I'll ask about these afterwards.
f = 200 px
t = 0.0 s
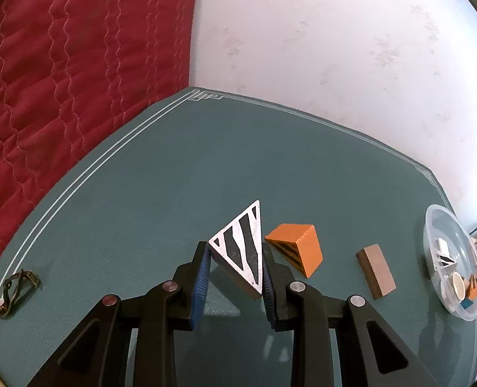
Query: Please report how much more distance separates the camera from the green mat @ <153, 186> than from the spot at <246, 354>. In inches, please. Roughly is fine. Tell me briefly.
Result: I'd say 4 inches.
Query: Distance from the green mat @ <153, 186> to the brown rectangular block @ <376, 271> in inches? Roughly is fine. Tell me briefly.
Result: Somewhere around 10 inches.
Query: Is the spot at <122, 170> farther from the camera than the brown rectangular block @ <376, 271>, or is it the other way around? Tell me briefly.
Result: the spot at <122, 170>
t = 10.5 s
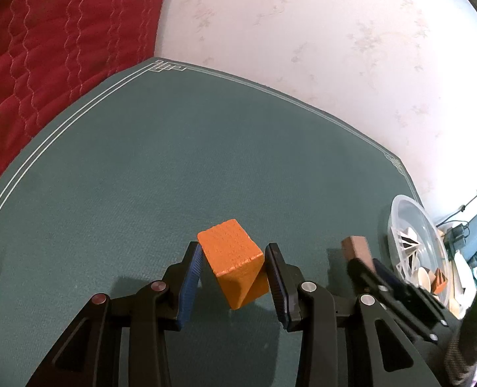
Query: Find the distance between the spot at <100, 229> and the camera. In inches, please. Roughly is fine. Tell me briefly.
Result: 6 inches, roughly.
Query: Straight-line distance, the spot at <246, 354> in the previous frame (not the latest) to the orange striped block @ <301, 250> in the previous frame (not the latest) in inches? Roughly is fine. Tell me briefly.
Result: About 4 inches apart.
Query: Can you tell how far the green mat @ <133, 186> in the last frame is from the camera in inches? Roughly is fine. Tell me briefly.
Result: It's about 7 inches away.
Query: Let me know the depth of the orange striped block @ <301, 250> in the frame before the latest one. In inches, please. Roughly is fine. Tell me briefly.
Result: It's roughly 6 inches from the lens.
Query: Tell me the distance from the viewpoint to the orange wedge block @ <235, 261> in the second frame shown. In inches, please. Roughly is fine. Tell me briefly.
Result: 4 inches.
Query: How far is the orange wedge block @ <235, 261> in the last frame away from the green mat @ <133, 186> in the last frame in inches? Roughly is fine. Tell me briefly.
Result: Roughly 5 inches in a straight line.
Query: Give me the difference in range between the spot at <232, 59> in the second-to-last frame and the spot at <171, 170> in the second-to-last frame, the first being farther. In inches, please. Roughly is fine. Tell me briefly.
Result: 9 inches farther.
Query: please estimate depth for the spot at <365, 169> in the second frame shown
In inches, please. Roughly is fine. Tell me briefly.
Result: Maybe 14 inches.
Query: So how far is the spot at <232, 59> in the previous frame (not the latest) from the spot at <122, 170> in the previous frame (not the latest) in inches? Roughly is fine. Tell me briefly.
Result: ~17 inches
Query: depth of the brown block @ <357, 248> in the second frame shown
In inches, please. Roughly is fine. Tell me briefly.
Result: It's about 6 inches away.
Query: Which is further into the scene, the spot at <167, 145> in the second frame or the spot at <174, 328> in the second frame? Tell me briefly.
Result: The spot at <167, 145> in the second frame.
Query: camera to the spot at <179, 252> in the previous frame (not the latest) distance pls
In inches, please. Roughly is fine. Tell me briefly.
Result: I'd say 7 inches.
